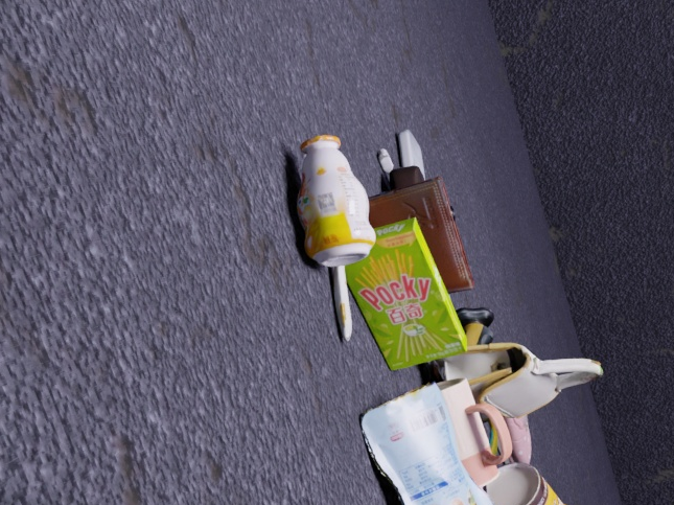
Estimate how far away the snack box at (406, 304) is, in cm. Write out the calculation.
Edges: (375, 228), (432, 361)
Actual size ≈ 14.2 cm
Size in the image = sqrt((432 - 375)^2 + (361 - 228)^2) = 145 px
Focal length ≈ 960 px
Distance = focal length * actual size / size in the image = 960 * 14.2 / 145 = 94.0 cm
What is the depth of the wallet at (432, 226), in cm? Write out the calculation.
Edges: (418, 182), (452, 293)
Actual size ≈ 12.2 cm
Size in the image = sqrt((452 - 418)^2 + (293 - 182)^2) = 116 px
Distance = focal length * actual size / size in the image = 960 * 12.2 / 116 = 101.0 cm
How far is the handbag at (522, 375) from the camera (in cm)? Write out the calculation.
Edges: (443, 359), (603, 372)
Actual size ≈ 18.6 cm
Size in the image = sqrt((603 - 443)^2 + (372 - 359)^2) = 161 px
Distance = focal length * actual size / size in the image = 960 * 18.6 / 161 = 110.9 cm
